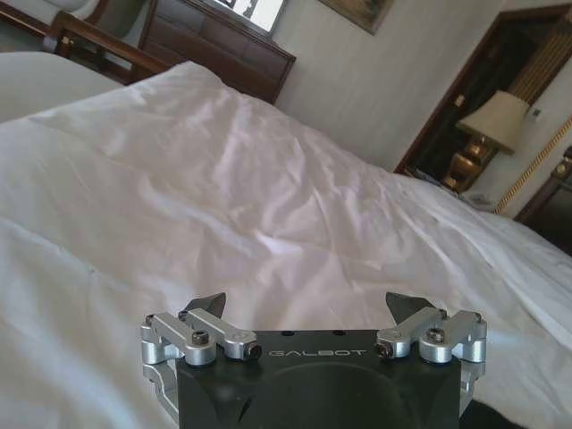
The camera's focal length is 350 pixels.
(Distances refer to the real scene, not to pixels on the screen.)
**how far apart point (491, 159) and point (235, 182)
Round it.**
2.6m

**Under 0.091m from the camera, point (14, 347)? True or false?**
false

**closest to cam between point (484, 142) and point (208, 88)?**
point (208, 88)

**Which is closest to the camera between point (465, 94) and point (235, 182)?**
point (235, 182)

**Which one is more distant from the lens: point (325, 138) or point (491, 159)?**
point (491, 159)

